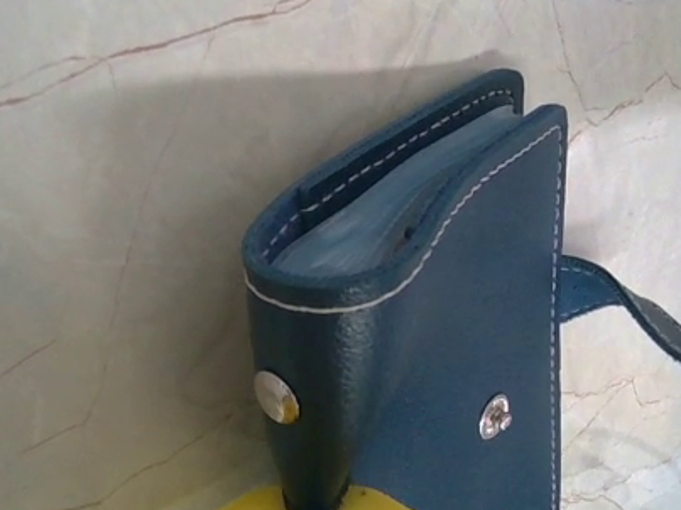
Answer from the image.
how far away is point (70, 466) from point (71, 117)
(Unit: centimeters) about 4.3 centimeters
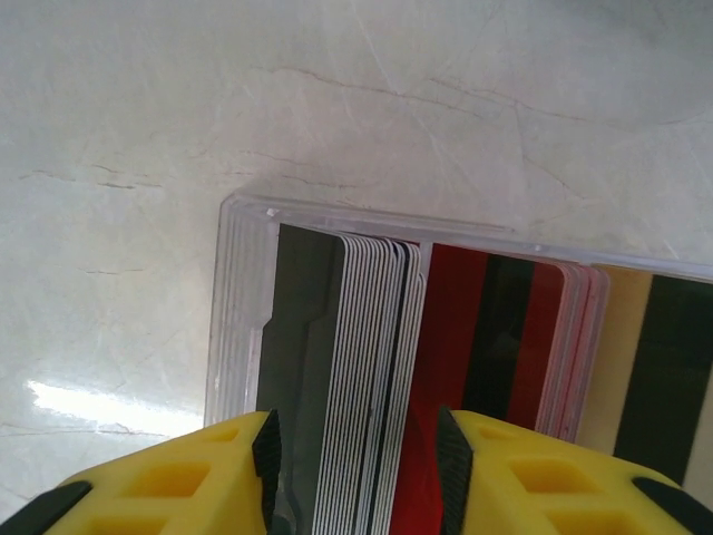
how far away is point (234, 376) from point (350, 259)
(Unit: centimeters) about 8.1 centimeters
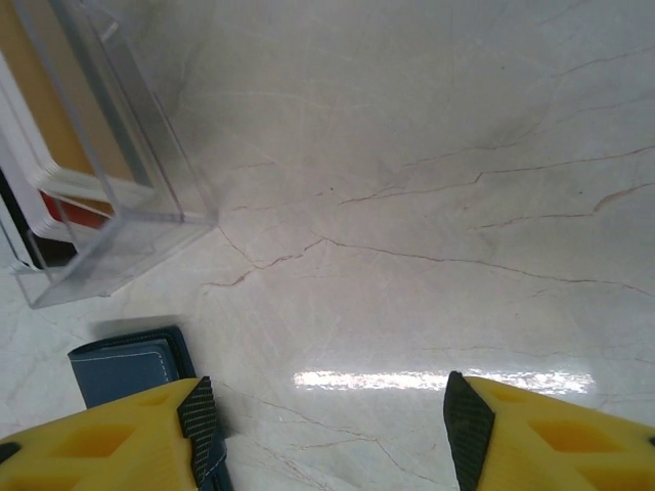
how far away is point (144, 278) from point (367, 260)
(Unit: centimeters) about 12.2 centimeters
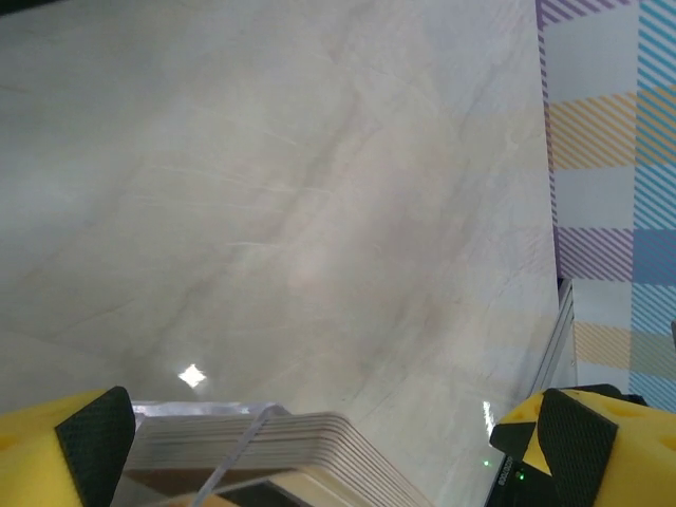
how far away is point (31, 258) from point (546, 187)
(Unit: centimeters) about 50.0 centimeters
